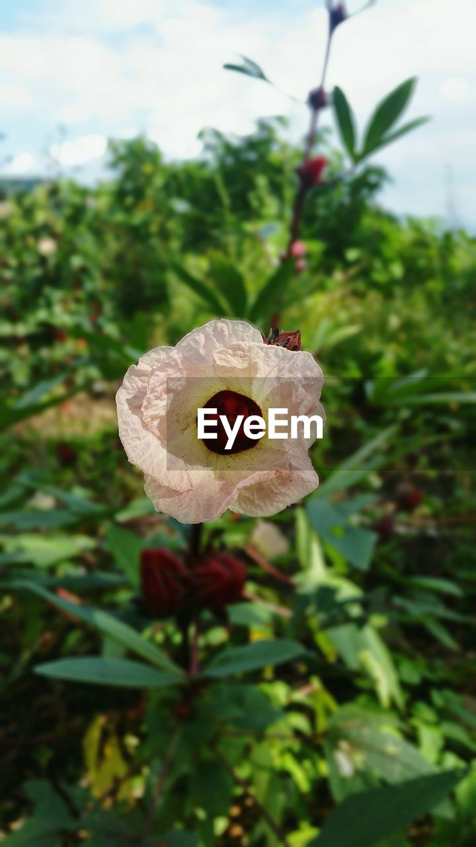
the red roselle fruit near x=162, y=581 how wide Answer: 20 millimetres
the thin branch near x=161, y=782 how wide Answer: 4 millimetres
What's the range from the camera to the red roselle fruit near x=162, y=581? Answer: 386 millimetres
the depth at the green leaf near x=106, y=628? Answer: 335 millimetres
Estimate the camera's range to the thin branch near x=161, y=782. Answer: 407 millimetres
